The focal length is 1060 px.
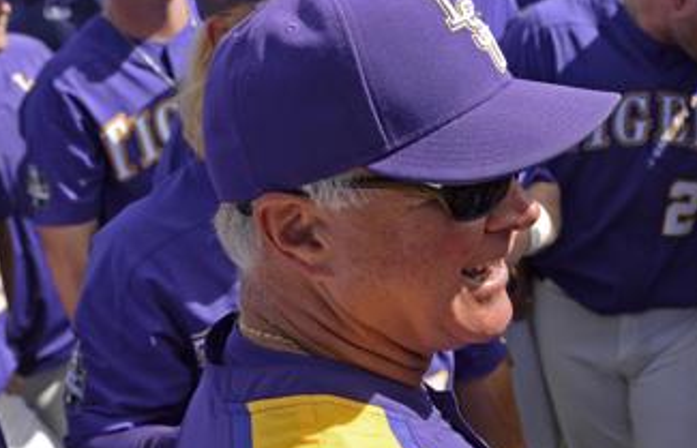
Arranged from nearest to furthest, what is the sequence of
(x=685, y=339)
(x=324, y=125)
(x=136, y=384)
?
(x=324, y=125) < (x=136, y=384) < (x=685, y=339)

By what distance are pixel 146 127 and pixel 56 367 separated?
1.05 meters

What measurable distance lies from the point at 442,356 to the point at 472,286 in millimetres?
852

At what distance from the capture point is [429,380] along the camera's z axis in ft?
7.96

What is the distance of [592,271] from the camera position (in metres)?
3.67

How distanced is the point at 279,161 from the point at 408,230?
0.22 metres

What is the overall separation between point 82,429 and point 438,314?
1263mm

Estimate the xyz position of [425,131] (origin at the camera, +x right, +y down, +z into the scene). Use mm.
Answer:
(117, -138, 1579)

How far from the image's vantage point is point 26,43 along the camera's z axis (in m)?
5.21

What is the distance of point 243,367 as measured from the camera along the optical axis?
5.27ft

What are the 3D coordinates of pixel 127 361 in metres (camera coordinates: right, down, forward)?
(-0.51, 0.32, 2.54)

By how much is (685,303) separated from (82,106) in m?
2.30

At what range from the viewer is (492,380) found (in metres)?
2.78

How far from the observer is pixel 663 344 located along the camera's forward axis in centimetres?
371

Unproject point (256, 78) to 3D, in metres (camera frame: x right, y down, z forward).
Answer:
(-0.13, -0.21, 1.58)

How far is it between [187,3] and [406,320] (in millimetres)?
3267

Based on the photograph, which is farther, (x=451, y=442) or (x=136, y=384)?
(x=136, y=384)

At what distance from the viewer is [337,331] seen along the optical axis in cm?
163

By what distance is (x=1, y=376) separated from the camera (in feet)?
12.3

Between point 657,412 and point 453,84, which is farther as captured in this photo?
point 657,412

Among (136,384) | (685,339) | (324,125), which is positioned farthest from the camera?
(685,339)

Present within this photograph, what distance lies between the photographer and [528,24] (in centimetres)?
375

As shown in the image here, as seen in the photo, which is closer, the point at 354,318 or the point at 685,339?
the point at 354,318
